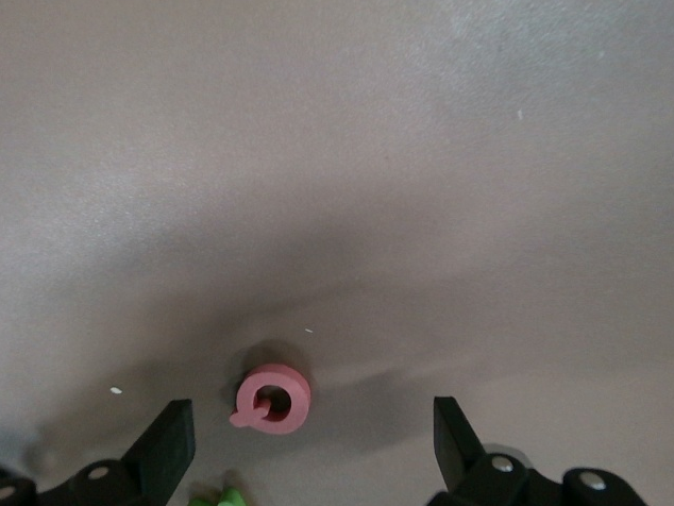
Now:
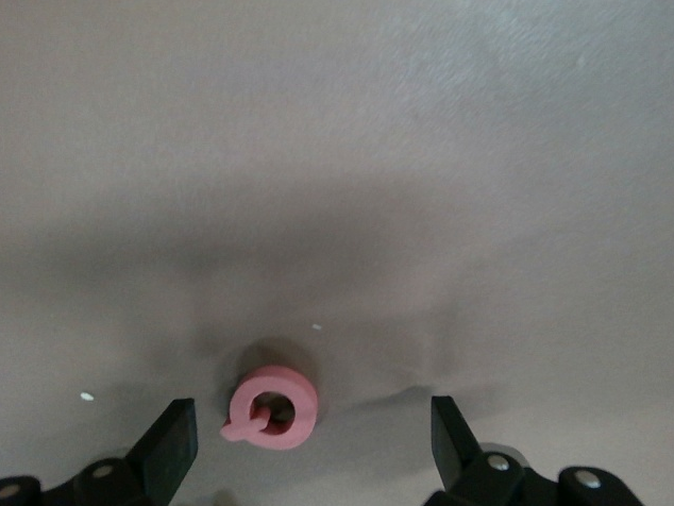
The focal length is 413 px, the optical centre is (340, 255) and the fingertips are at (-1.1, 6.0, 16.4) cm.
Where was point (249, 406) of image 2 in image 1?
[252, 397]
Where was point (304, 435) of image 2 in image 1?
[300, 421]
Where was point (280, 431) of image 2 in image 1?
[279, 418]
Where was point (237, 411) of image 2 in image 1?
[243, 402]
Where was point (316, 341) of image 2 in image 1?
[309, 342]
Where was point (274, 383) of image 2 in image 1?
[274, 378]
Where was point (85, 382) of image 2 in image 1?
[114, 378]
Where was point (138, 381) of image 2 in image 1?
[159, 376]
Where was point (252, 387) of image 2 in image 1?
[255, 381]
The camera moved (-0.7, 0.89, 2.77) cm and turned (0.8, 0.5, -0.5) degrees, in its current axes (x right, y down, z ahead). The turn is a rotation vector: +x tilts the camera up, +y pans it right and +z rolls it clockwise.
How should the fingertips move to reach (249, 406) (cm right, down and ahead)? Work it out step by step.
Same point in image 1: (252, 397)
Lens distortion: small
With the camera's turn undone = (252, 397) rotated by (-0.8, -0.5, 0.5) degrees = (247, 403)
Disparity in y = 403 - 406 = -3 px, too small to triangulate
Depth by eye ≈ 15.2 cm
Right of the camera = (x - centre x) × depth / focal length = (249 - 340) × 15.2 / 413 = -3.3 cm
Down from the camera = (y - centre y) × depth / focal length = (406 - 255) × 15.2 / 413 = 5.6 cm
Offset = (right, down, depth) - fingertips = (-3.3, 5.6, 15.2) - (-1.1, 6.0, 16.4) = (-2.2, -0.4, -1.2) cm
If I closed now, would that point be between the fingertips? maybe
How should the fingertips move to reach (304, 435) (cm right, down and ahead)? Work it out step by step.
Same point in image 1: (300, 421)
Lens distortion: small
With the camera's turn undone = (300, 421) rotated by (-0.8, -0.5, 0.5) degrees = (295, 428)
Disparity in x = 295 - 304 = -9 px, too small to triangulate
Depth by eye ≈ 15.4 cm
Right of the camera = (x - centre x) × depth / focal length = (304 - 340) × 15.4 / 413 = -1.3 cm
Down from the camera = (y - centre y) × depth / focal length = (435 - 255) × 15.4 / 413 = 6.7 cm
Offset = (right, down, depth) - fingertips = (-1.3, 6.7, 15.4) - (-1.1, 6.0, 16.4) = (-0.2, 0.7, -1.0) cm
If I closed now, would that point be between the fingertips? yes
